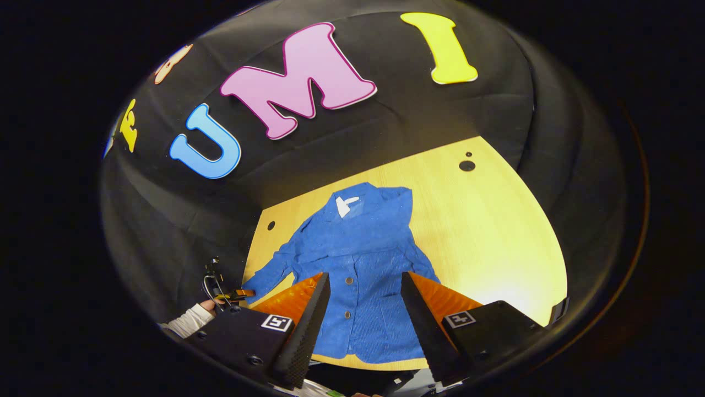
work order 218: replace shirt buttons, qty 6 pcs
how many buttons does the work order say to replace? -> the work order says to replace 6 pcs.
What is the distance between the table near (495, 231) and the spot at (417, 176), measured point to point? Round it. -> 32 centimetres.
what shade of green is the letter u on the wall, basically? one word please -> blue
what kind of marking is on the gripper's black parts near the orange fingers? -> small black and white square tags
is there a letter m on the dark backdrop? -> yes, there's a big letter m on the backdrop.
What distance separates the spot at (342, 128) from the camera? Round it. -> 48 centimetres.
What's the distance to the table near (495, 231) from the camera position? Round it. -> 32 centimetres.
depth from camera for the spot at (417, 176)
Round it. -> 55 centimetres.
